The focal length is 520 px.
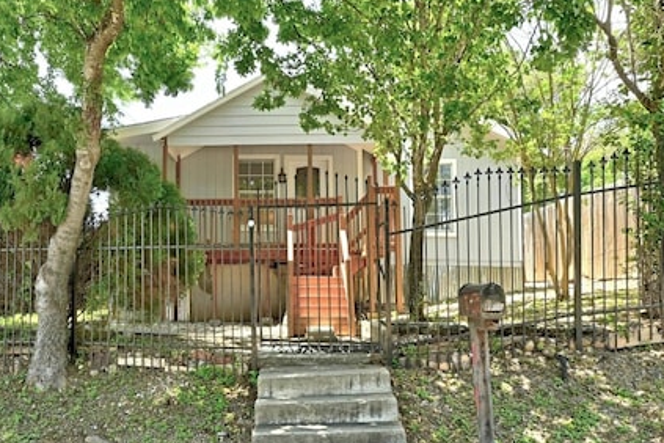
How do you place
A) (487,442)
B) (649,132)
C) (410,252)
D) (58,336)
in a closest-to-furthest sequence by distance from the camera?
(487,442) → (58,336) → (649,132) → (410,252)

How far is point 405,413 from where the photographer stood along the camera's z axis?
5113 mm

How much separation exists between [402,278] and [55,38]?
21.6ft

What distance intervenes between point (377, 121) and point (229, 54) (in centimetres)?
232

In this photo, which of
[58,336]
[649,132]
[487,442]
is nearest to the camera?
[487,442]

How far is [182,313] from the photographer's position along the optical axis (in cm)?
881

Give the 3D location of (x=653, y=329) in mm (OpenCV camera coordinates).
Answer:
(3551, 1194, 6388)

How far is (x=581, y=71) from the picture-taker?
10.1 meters

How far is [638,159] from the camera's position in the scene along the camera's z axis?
652 cm

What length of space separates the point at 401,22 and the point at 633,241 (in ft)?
13.6

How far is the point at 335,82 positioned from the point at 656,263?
4586mm

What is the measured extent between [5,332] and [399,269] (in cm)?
595

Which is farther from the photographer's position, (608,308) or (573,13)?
(608,308)

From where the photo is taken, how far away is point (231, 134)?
9.69 meters

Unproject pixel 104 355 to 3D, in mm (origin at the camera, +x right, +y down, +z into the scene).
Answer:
(-2622, 1545, 5771)

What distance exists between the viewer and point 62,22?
232 inches

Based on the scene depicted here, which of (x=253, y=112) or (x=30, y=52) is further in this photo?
(x=253, y=112)

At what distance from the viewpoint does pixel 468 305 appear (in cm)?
446

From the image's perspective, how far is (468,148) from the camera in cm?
1084

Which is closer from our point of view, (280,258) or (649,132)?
(649,132)

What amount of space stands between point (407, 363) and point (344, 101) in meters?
4.17

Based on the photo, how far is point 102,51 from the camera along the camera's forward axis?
213 inches

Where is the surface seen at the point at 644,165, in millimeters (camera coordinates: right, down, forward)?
(3675, -674, 6741)
